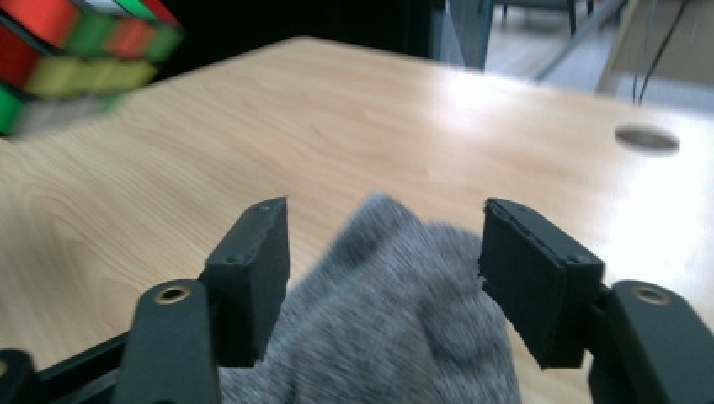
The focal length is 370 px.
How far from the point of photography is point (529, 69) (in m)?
2.15

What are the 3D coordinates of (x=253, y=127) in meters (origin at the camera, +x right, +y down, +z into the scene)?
(-0.110, -0.080, 0.393)

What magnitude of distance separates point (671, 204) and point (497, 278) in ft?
0.84

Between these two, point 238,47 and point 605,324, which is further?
point 238,47

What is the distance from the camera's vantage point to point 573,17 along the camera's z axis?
2640 millimetres

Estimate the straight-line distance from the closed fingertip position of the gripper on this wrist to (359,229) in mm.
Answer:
84

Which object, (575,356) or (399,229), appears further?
(399,229)

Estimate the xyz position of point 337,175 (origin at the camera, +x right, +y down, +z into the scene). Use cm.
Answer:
(-1.6, -2.2, 31.2)

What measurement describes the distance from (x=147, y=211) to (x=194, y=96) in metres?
0.24

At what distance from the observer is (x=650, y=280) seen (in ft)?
0.69

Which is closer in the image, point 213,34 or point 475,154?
point 475,154

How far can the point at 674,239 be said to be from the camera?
235mm

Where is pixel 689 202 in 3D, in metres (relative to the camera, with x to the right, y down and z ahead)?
(0.242, 0.001, 0.263)

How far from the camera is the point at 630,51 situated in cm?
125.6

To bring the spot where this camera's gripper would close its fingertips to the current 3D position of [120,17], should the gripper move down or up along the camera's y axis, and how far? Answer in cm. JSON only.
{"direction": "up", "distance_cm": 6.8}

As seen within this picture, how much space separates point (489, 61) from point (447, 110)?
85.72 inches

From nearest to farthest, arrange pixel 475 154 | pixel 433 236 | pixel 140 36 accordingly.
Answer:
pixel 140 36 < pixel 433 236 < pixel 475 154

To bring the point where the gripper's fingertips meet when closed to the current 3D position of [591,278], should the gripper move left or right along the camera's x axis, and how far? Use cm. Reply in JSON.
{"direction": "right", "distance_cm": 3.5}

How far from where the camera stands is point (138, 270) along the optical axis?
237 mm

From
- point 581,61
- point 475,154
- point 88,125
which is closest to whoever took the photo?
point 475,154

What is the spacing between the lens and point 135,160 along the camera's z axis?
0.35m

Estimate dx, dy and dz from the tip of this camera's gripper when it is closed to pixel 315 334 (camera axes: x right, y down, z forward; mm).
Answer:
(-24, 43, 25)

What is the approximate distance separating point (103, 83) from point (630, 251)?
0.29 meters

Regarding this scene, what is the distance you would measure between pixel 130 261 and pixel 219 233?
59 mm

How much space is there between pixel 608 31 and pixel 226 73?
296.8 cm

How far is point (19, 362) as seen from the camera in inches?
2.13

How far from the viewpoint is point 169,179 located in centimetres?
32.0
